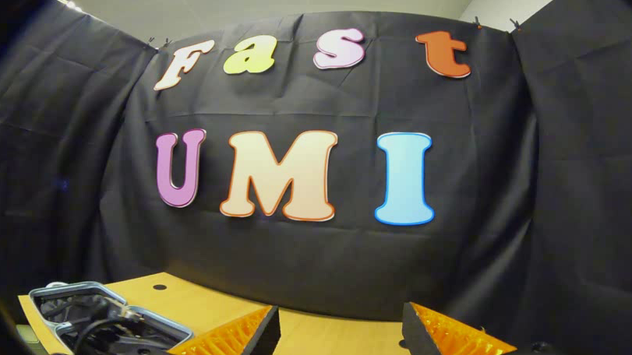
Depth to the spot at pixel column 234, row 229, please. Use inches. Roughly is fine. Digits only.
30

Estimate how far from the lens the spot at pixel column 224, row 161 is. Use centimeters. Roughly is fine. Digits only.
81

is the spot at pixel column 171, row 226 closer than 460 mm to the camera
no

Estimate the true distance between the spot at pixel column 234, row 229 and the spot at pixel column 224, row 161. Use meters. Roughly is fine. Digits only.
0.26

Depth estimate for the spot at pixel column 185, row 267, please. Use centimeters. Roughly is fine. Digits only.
80

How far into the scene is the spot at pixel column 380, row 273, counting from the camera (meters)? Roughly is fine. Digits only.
0.65

